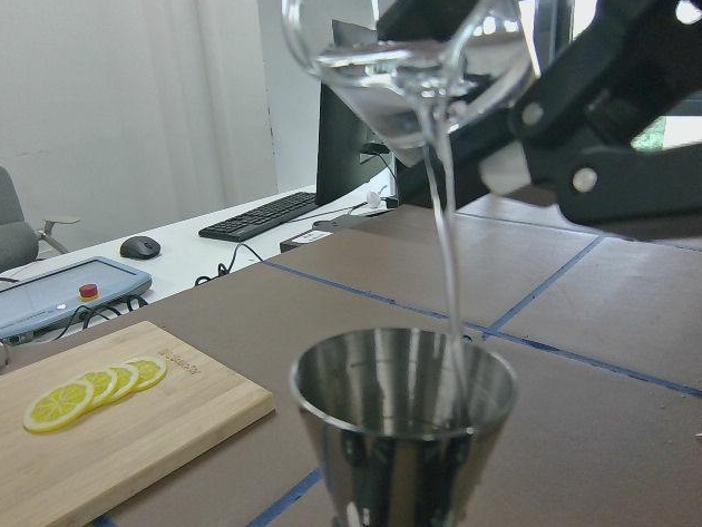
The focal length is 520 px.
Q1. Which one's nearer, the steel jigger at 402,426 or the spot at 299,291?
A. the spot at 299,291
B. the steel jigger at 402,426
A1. B

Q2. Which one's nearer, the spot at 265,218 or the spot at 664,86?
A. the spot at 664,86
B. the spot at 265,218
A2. A

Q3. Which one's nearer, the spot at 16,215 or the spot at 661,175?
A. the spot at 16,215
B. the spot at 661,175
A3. B

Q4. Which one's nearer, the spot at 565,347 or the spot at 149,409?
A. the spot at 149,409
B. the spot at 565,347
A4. A

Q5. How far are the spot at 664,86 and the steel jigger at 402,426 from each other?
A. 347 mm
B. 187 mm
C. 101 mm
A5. C

